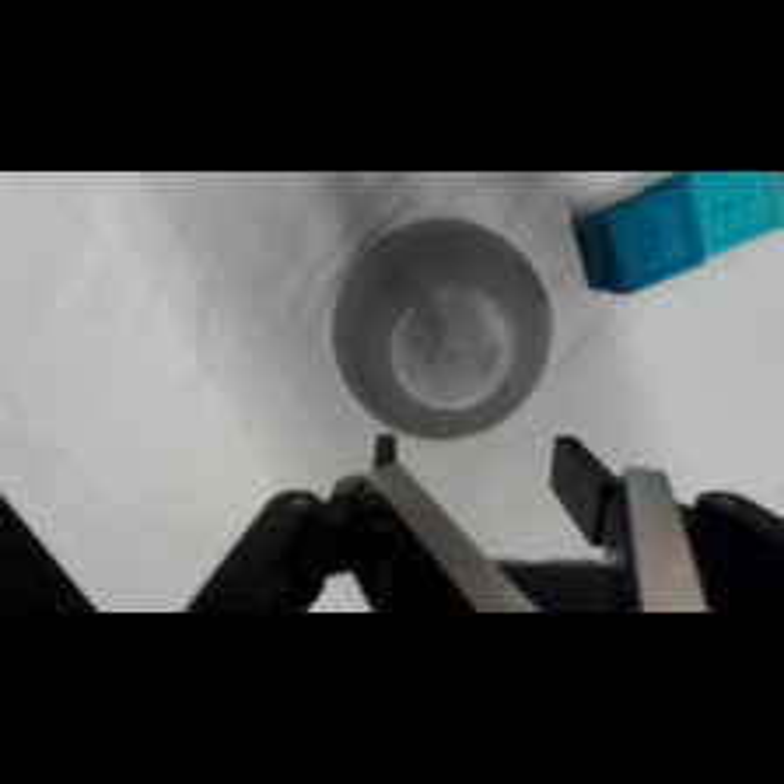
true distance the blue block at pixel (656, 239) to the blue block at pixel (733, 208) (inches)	2.1
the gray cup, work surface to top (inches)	2.6
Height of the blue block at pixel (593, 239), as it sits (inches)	1.8
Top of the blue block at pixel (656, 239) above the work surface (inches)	2.0
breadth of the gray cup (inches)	6.2
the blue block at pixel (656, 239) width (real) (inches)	2.2
